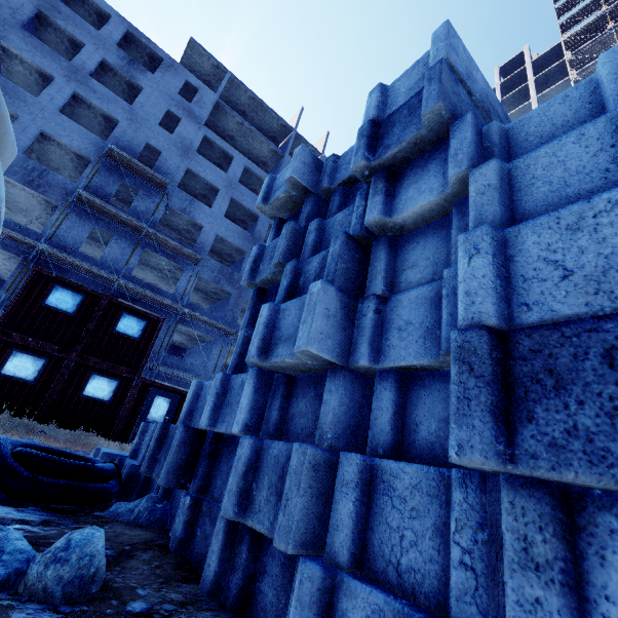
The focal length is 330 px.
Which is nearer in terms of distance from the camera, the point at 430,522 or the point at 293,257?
the point at 430,522

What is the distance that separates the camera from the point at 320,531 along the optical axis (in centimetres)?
130

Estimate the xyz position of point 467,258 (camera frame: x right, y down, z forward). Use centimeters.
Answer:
(53, -17, 110)

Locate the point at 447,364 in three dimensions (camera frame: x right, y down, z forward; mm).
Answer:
(543, 219, 1289)

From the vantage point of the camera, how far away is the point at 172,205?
24.6m

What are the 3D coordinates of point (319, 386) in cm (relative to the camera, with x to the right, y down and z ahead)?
(6, 41, 174)

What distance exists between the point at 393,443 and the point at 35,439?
8.37 m

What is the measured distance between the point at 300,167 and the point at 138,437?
322 centimetres

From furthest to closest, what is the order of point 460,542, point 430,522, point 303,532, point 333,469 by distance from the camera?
point 333,469 → point 303,532 → point 430,522 → point 460,542

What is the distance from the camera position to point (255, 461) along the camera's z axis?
168 cm

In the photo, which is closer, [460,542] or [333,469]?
[460,542]

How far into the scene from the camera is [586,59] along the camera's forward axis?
3691 centimetres

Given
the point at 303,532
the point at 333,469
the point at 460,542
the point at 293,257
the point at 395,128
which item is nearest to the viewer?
the point at 460,542

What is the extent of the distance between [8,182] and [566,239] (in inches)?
1092

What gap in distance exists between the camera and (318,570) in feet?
3.71

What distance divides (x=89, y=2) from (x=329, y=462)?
37226 millimetres

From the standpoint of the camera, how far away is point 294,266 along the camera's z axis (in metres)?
2.19

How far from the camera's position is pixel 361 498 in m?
1.23

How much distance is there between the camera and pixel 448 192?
148cm

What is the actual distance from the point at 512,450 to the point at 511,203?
0.87m

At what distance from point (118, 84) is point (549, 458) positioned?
113 feet

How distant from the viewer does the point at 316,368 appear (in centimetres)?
171

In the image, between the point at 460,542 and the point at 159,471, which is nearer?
the point at 460,542
